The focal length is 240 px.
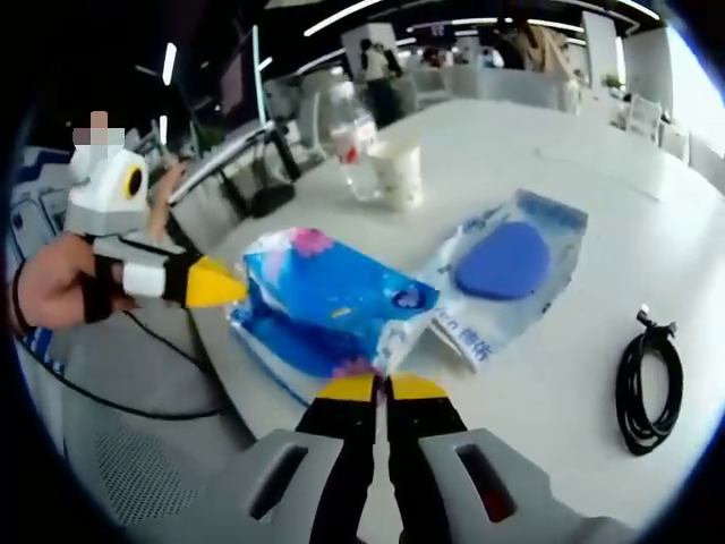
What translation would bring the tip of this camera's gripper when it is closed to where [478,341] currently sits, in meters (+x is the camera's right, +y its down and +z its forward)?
(0.064, -0.002, 0.026)

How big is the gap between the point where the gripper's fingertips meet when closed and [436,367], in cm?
5.2

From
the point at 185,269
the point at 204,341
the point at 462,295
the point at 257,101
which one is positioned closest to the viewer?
the point at 185,269

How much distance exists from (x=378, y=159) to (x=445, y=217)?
10.4cm

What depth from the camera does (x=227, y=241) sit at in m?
0.40

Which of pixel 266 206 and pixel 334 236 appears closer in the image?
pixel 334 236

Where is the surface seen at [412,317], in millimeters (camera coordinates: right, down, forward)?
(22, 29, 130)

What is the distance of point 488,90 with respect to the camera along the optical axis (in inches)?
30.16

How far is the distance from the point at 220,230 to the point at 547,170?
1830 mm

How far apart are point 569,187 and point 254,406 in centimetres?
47.4

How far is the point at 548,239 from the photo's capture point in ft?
0.64

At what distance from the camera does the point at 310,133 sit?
4.271 ft

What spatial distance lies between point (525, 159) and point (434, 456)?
45.3cm

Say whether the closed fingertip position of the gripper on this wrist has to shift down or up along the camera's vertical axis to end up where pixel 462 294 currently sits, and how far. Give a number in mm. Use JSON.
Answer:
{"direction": "up", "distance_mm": 32}

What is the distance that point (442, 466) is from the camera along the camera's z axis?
41 mm

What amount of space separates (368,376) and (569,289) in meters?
0.19

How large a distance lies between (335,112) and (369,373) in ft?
0.98

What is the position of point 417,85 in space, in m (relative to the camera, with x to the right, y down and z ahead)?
(0.515, -2.085, 2.168)

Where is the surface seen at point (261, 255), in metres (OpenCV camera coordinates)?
(-0.082, -0.008, 0.163)

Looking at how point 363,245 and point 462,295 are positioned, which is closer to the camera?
point 462,295

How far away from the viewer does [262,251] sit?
0.542ft

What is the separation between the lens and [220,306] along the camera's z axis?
273mm

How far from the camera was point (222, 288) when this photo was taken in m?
0.14

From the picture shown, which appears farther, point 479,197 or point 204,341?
point 479,197

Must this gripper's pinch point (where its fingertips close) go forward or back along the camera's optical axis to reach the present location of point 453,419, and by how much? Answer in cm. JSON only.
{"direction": "back", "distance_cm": 6.5}

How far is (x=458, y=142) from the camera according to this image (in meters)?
0.44

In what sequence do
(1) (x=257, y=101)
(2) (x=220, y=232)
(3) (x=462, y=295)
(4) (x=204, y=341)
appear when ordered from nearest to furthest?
(3) (x=462, y=295)
(4) (x=204, y=341)
(1) (x=257, y=101)
(2) (x=220, y=232)
